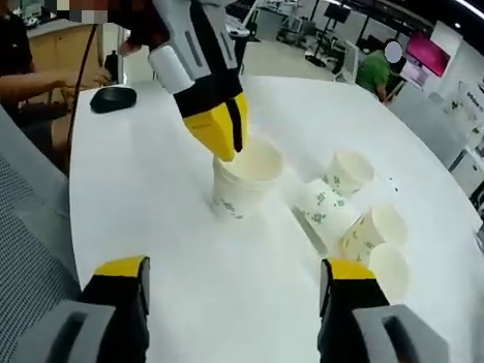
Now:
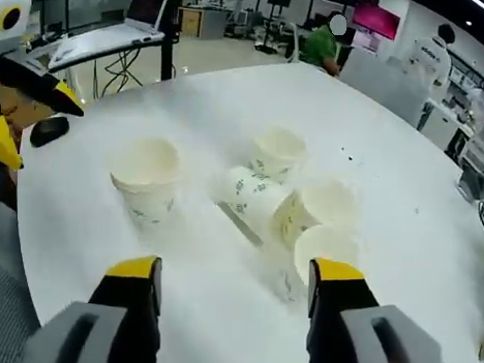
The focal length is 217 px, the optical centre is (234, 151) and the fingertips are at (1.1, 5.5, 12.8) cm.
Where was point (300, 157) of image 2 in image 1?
[367, 182]
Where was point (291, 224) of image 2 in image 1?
[354, 239]
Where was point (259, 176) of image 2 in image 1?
[337, 192]
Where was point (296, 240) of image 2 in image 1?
[368, 254]
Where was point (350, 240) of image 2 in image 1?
[405, 262]
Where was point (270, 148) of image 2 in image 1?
[349, 168]
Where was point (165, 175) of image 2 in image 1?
[270, 175]
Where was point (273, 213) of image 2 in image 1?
[348, 228]
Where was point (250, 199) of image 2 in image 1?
[329, 211]
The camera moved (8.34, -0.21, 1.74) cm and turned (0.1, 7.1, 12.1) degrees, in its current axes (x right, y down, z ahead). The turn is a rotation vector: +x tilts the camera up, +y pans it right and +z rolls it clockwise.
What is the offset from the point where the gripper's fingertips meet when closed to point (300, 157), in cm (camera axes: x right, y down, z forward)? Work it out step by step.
Match in image 1: (367, 182)
Lens distortion: too large to triangulate
Depth ≈ 27.4 cm
Right of the camera ≈ 8.6 cm
Down from the camera ≈ 0.8 cm
Offset = (right, down, depth) − fingertips = (8.6, 0.8, 27.4) − (1.1, 5.5, 12.8) = (7.5, -4.7, 14.6) cm
Between the fingers? no
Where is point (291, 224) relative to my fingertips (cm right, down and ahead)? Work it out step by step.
Match in image 1: (354, 239)
Lens distortion: too large to triangulate
Depth ≈ 23.3 cm
Right of the camera ≈ 6.5 cm
Down from the camera ≈ 8.4 cm
Offset = (right, down, depth) − fingertips = (6.5, 8.4, 23.3) − (1.1, 5.5, 12.8) = (5.4, 2.9, 10.5) cm
Between the fingers? no
